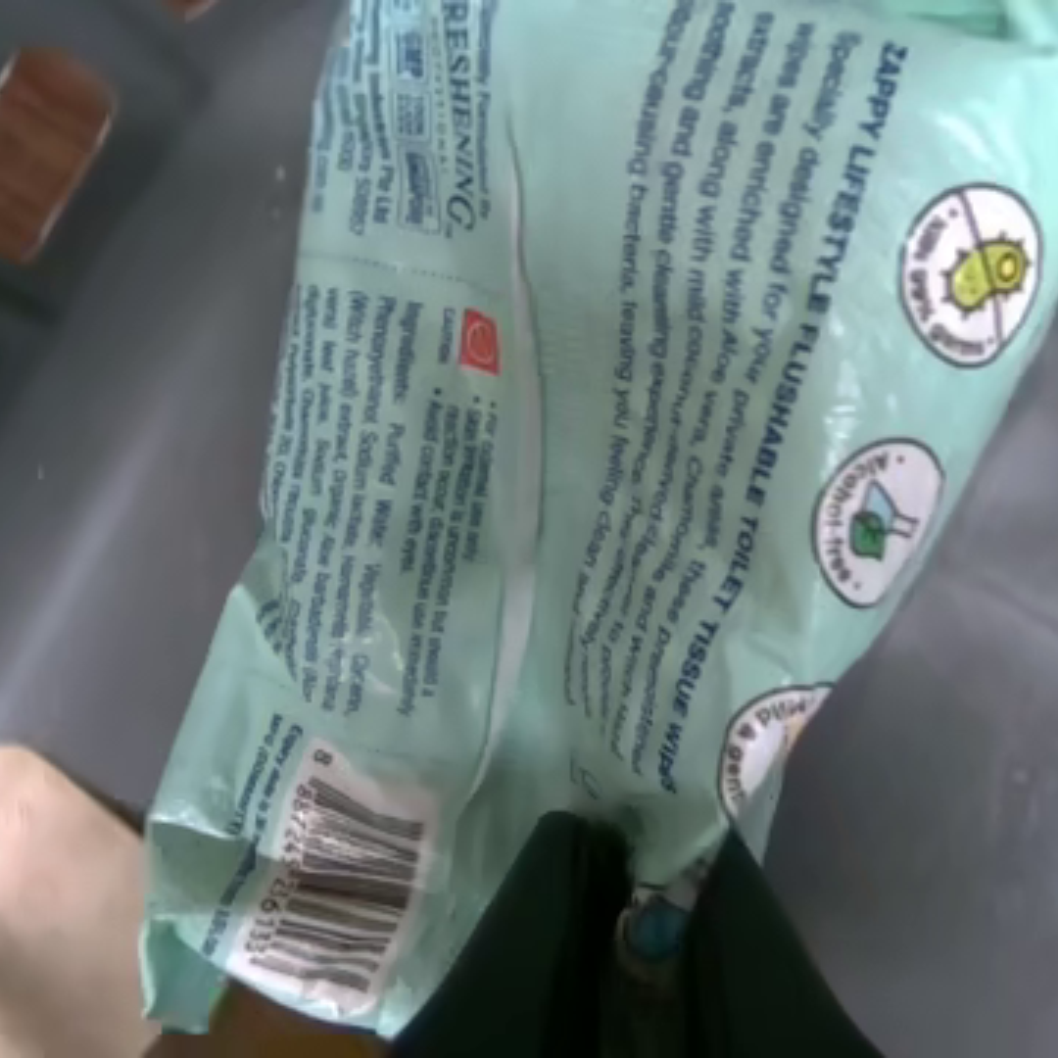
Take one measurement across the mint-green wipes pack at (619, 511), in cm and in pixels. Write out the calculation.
Physical size ~ 6.2 cm
Endpoints: (270, 431), (915, 579)
Size in the image = sqrt((915 - 270)**2 + (579 - 431)**2) = 662 px
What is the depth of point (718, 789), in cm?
7.7
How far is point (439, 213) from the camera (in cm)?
8.2
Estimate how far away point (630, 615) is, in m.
0.079
